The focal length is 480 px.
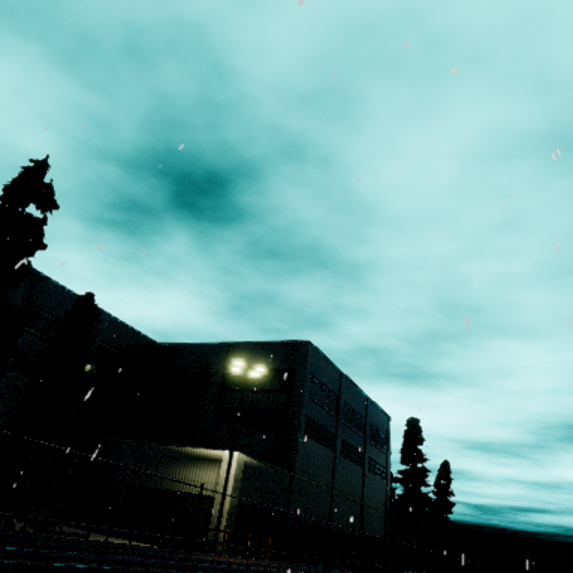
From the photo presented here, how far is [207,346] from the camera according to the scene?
45737 millimetres

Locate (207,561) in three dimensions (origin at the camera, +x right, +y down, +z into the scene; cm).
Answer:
(-319, 1079, 2088)

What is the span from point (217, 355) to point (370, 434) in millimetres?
20352

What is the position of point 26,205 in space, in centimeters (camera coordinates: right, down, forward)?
(-1180, -362, 2110)

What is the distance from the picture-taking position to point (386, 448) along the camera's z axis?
58.6 metres

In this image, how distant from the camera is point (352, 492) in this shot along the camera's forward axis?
47.7m

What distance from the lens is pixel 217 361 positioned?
4420 centimetres

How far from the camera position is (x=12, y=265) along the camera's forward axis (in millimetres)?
19925

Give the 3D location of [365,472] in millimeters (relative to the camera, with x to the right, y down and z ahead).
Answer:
(7746, 18056, 50910)

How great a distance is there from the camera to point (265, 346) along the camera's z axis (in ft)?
141

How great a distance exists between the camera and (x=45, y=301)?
37.1m

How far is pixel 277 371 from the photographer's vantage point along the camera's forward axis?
41403 millimetres

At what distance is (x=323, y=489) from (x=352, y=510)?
23.6 ft

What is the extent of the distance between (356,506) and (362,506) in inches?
50.6

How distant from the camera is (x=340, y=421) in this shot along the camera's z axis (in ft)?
151
